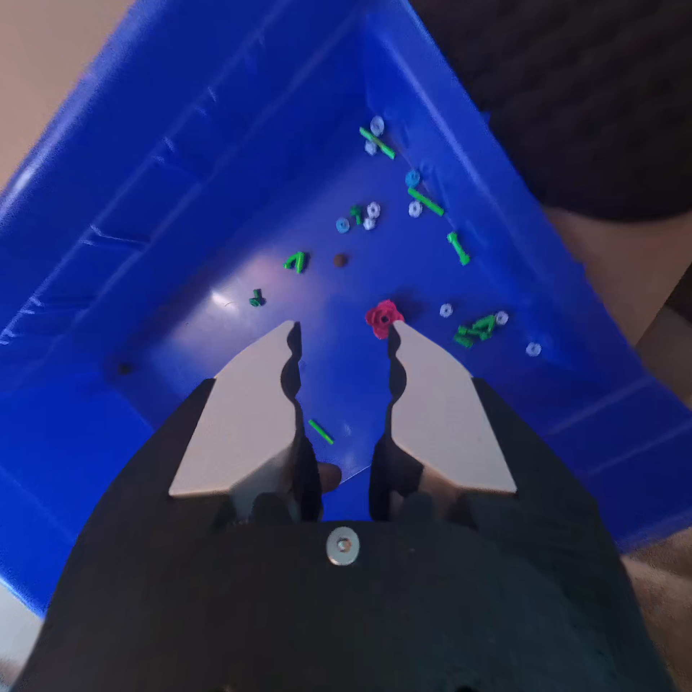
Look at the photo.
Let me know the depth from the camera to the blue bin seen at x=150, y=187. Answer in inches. 4.7 in from the camera.
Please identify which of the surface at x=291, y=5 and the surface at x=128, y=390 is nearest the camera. Closer: the surface at x=291, y=5
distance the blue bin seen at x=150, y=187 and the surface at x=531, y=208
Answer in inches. That's roughly 6.1 in.
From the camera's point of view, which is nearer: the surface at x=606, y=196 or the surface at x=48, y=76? The surface at x=606, y=196 is in front.
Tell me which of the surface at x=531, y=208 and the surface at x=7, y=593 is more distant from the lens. The surface at x=7, y=593 is the more distant one.
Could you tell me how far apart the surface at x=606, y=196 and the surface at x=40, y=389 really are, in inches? Looks like 13.4 in.
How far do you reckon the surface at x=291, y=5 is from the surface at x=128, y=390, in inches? Close to 9.6 in.
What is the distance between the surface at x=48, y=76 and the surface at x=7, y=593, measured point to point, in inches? Straight line: 17.6 in.
